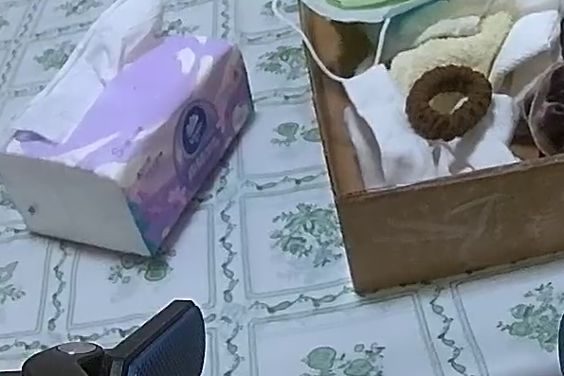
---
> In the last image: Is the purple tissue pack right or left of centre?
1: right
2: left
2
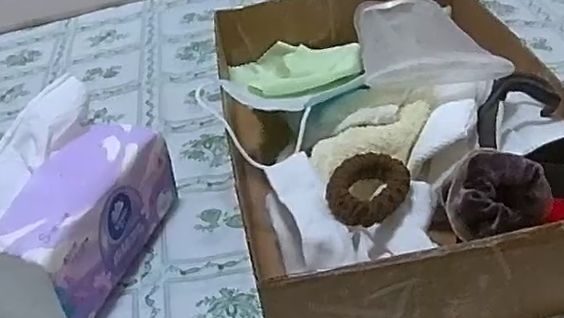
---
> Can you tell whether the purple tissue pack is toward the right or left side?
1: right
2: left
2
